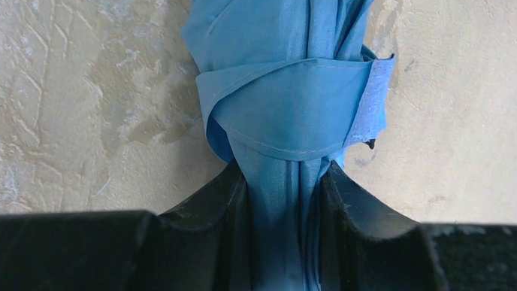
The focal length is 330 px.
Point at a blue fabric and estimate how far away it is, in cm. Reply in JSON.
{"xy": [291, 80], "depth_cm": 9.1}
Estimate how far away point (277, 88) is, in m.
0.092
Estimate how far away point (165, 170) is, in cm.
15.5
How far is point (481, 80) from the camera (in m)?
0.258
